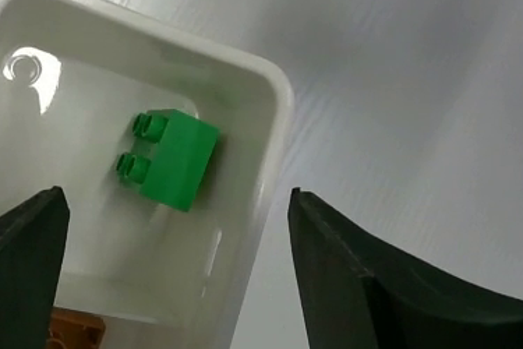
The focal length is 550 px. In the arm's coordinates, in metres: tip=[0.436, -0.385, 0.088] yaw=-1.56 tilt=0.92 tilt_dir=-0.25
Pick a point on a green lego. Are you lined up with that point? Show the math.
Green lego: pixel (165, 164)
Where the gripper would land if it went straight down: (145, 188)
Error right in the image ≈ 0.006 m
Error up in the image ≈ 0.008 m
Image right, in the arm's axes = (cos(yaw), sin(yaw)) = (cos(-1.56), sin(-1.56)) = (0.011, -1.000)
Image up, in the arm's axes = (-sin(yaw), cos(yaw)) = (1.000, 0.011)
Move = error right · image right + error up · image up = 0.006 · (0.011, -1.000) + 0.008 · (1.000, 0.011) = (0.008, -0.006) m
New position = tip + move = (0.436, -0.385) + (0.008, -0.006) = (0.444, -0.391) m
Distance to move = √(0.008² + (-0.006)²) = 0.010 m
Lined up (within 0.02 m)? 0.010 < 0.02, so yes
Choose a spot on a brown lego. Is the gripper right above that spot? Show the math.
Brown lego: pixel (76, 334)
Where the gripper would land if it went straight down: (145, 188)
Error right in the image ≈ -0.022 m
Error up in the image ≈ -0.054 m
Image right, in the arm's axes = (cos(yaw), sin(yaw)) = (cos(-1.56), sin(-1.56)) = (0.011, -1.000)
Image up, in the arm's axes = (-sin(yaw), cos(yaw)) = (1.000, 0.011)
Move = error right · image right + error up · image up = -0.022 · (0.011, -1.000) + (-0.054) · (1.000, 0.011) = (-0.054, 0.021) m
New position = tip + move = (0.436, -0.385) + (-0.054, 0.021) = (0.382, -0.364) m
Distance to move = √((-0.054)² + 0.021²) = 0.058 m
Lined up (within 0.02 m)? 0.058 ≥ 0.02, so no
